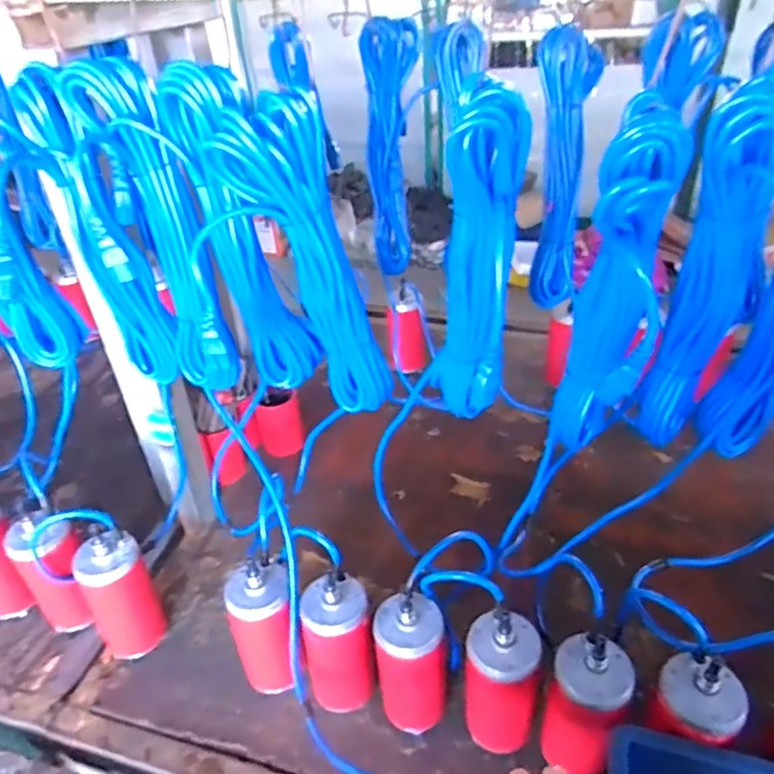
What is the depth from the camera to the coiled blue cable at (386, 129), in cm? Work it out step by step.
Edge pixels: (387, 17), (387, 276)
Physical size across the line of sight ≈ 38.2 cm
Size in pixels = 276 − 17 = 259 px
Focal length ≈ 600 px
Distance from the camera = focal length × physical size / size in pixels = 600 × 38.2 / 259 = 88.5 cm
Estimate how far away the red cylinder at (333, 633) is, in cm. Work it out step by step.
Edge pixels: (331, 570), (342, 713)
Physical size across the line of sight ≈ 17.1 cm
Size in pixels = √((342 − 331)² + (713 − 570)²) = 143 px
Distance from the camera = focal length × physical size / size in pixels = 600 × 17.1 / 143 = 71.7 cm
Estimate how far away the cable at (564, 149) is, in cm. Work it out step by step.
Edge pixels: (571, 24), (561, 303)
Physical size across the line of sight ≈ 38.4 cm
Size in pixels = √((571 − 561)² + (303 − 24)²) = 279 px
Distance from the camera = focal length × physical size / size in pixels = 600 × 38.4 / 279 = 82.6 cm
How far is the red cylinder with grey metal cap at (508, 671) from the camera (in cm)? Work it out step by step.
Edge pixels: (503, 607), (498, 754)
Physical size across the line of sight ≈ 16.2 cm
Size in pixels = √((503 − 498)² + (754 − 607)²) = 147 px
Distance from the camera = focal length × physical size / size in pixels = 600 × 16.2 / 147 = 66.1 cm
